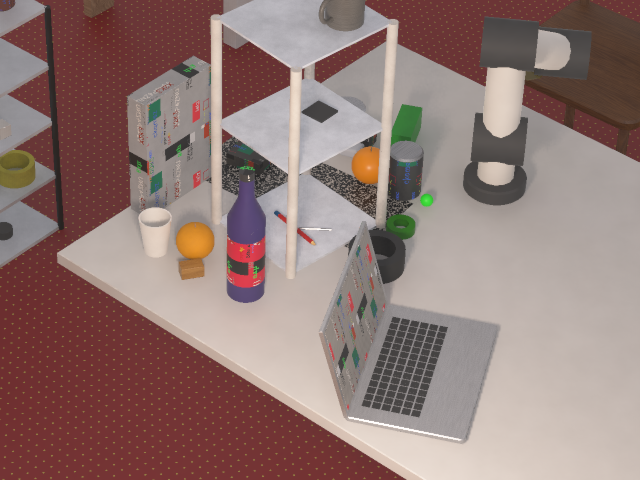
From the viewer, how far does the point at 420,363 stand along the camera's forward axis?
395.7 cm

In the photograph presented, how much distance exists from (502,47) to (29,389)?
1567 millimetres

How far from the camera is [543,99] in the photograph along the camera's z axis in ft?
19.767

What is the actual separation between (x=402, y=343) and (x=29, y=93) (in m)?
2.295

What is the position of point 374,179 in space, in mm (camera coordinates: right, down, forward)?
(116, -128, 4376)

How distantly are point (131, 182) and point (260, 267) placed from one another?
38.7cm

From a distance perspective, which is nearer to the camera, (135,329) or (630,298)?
(630,298)

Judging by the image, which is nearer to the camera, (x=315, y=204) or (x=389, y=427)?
(x=389, y=427)

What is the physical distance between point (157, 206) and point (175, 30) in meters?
2.031

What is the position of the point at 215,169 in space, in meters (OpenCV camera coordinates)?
(-0.213, -0.143, 4.198)

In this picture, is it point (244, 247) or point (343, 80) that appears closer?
point (244, 247)

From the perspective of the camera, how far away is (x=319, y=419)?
3866mm

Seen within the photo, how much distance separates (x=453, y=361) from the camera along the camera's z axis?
3966 mm

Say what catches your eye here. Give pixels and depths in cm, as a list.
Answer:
- block [407, 124]: 449.2 cm
- box [170, 135]: 422.6 cm

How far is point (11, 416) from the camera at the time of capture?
493.3 centimetres

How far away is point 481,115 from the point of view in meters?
4.316

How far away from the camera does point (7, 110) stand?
5299 mm

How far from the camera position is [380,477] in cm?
481.3
